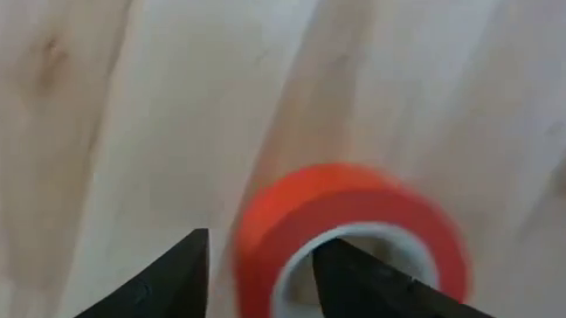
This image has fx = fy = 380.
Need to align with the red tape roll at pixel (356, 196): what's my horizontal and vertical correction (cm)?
It needs 2.4 cm right and 1.7 cm up.
